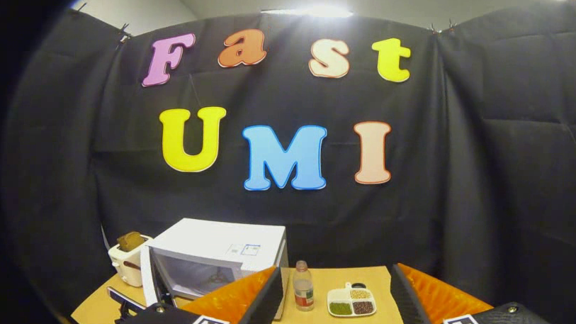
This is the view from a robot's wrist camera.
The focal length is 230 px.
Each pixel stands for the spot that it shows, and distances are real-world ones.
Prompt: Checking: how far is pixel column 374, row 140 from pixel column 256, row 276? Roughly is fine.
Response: Straight-line distance, pixel column 374, row 140 to pixel column 256, row 276: 87 centimetres.

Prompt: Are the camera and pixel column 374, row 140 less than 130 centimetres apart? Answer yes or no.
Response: yes

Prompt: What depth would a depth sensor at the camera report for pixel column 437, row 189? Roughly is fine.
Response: The camera sees pixel column 437, row 189 at a depth of 82 centimetres.

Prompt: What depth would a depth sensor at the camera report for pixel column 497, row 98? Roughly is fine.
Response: The estimated depth of pixel column 497, row 98 from the camera is 54 centimetres.

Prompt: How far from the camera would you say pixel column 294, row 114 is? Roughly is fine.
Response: From the viewpoint of this photo, pixel column 294, row 114 is 91 centimetres away.

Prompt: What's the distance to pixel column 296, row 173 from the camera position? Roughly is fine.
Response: The depth at pixel column 296, row 173 is 91 centimetres.

